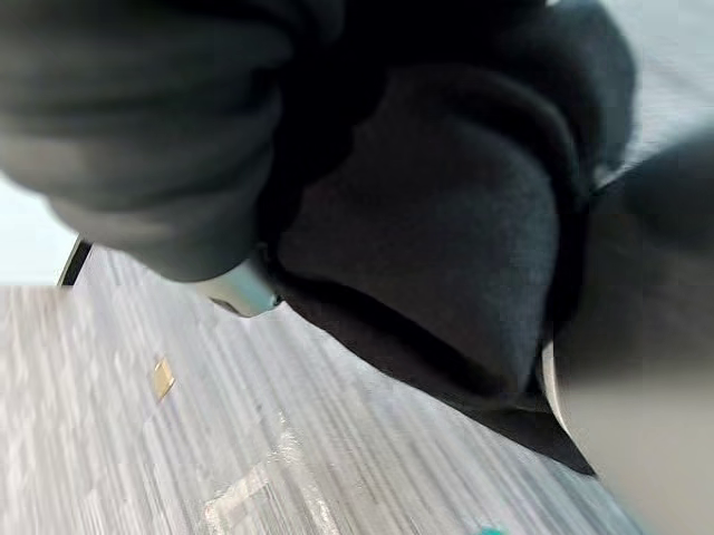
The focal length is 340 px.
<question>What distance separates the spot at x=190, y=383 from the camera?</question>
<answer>around 93.5 cm</answer>
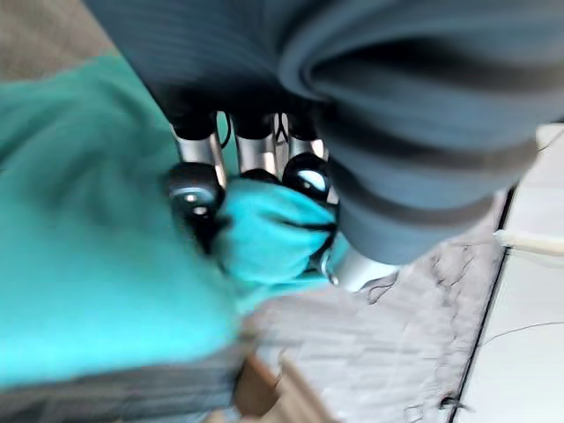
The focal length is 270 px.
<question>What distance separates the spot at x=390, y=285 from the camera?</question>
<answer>around 113.8 cm</answer>
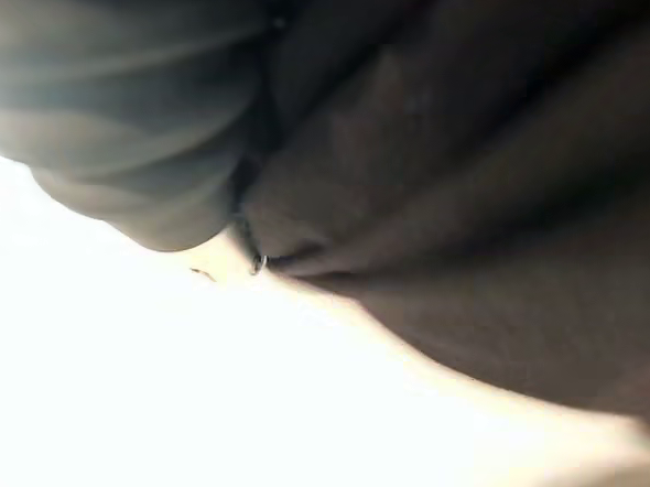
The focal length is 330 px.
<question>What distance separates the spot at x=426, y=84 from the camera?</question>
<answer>around 10.2 cm</answer>
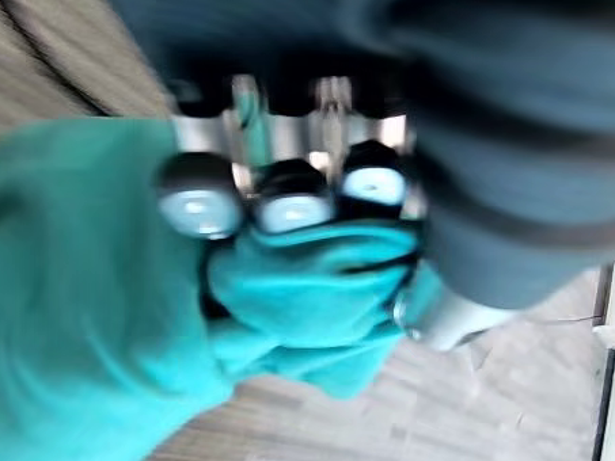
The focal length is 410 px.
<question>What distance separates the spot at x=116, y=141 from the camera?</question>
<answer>around 15.2 cm</answer>
